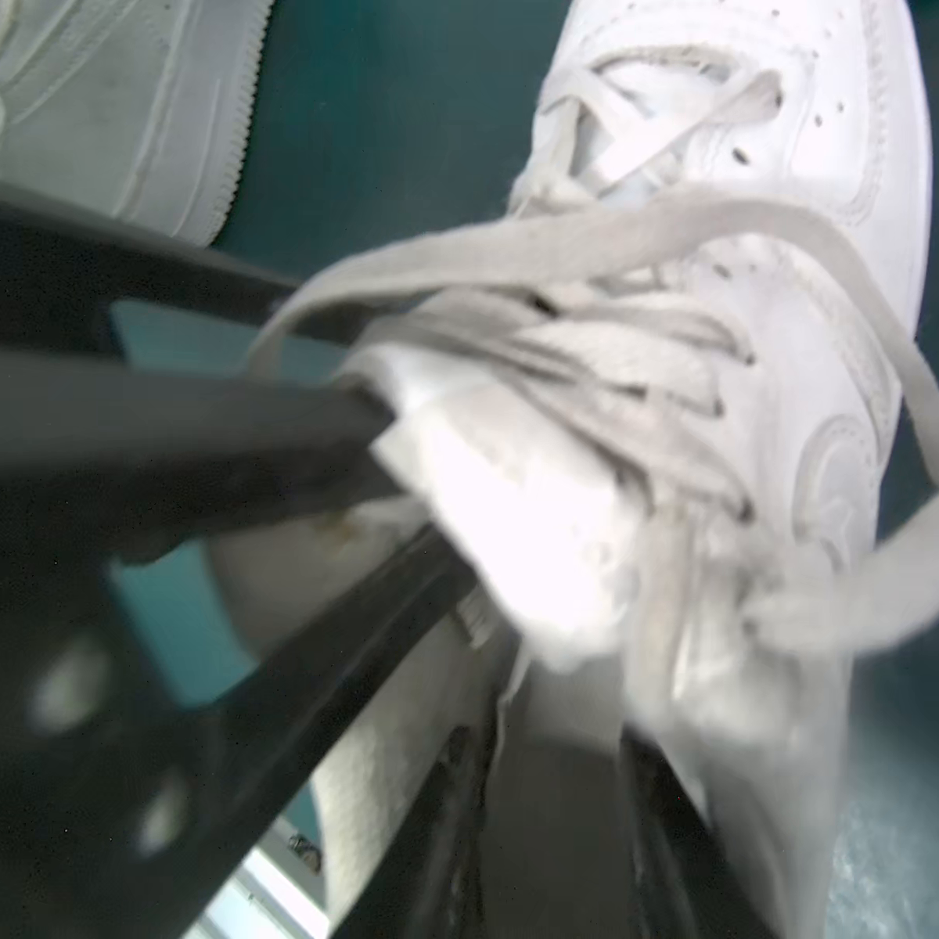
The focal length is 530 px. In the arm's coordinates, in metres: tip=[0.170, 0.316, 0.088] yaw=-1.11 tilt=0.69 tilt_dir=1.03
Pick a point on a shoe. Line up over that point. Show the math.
Shoe: pixel (88, 102)
Spot straight below the gripper: (532, 764)
Offset right in the picture: about -0.185 m
Offset up in the picture: about 0.182 m
Picture right, in the arm's axes = (cos(yaw), sin(yaw)) = (cos(-1.11), sin(-1.11)) = (0.445, -0.896)
Picture up, in the arm's axes = (-sin(yaw), cos(yaw)) = (0.896, 0.445)
Move = offset right * picture right + offset up * picture up = -0.185 * (0.445, -0.896) + 0.182 * (0.896, 0.445) = (0.081, 0.247) m
Target = tip + move = (0.170, 0.316) + (0.081, 0.247) = (0.251, 0.563) m
Distance to move = sqrt(0.081^2 + 0.247^2) = 0.260 m
Lined up before moving (within 0.02 m)? 0.260 >= 0.02, so no
